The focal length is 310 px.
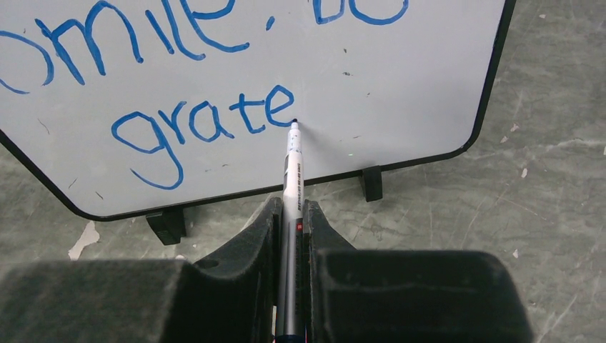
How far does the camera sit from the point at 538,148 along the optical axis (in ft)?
0.85

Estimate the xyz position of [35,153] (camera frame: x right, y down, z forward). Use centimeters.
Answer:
(-17.0, -1.0, 19.0)

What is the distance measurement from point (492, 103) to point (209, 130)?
9.35 inches

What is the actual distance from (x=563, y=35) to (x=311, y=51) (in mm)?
266

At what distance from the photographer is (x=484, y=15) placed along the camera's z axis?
0.16 metres

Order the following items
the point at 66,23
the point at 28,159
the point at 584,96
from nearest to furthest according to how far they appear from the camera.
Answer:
1. the point at 66,23
2. the point at 28,159
3. the point at 584,96

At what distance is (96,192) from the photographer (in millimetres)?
216

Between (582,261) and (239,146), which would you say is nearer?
(239,146)

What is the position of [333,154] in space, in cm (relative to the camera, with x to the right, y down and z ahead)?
(1.7, -1.1, 21.6)

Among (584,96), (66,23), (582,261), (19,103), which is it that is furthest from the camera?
(584,96)

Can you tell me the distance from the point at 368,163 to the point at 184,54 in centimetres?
13.7

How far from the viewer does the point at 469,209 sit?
25.0cm

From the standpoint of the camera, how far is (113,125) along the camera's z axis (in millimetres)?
184

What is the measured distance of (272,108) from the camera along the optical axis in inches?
7.40

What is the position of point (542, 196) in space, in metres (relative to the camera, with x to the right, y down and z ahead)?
(0.191, 0.021, 0.251)

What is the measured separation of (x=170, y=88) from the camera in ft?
0.57

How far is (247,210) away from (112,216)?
10.1 centimetres

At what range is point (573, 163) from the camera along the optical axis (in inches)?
10.09

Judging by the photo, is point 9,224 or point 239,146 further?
point 9,224

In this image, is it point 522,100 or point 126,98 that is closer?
point 126,98

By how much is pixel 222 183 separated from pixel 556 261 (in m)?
0.26

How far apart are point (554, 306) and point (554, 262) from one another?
0.107ft

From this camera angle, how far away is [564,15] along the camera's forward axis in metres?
0.29
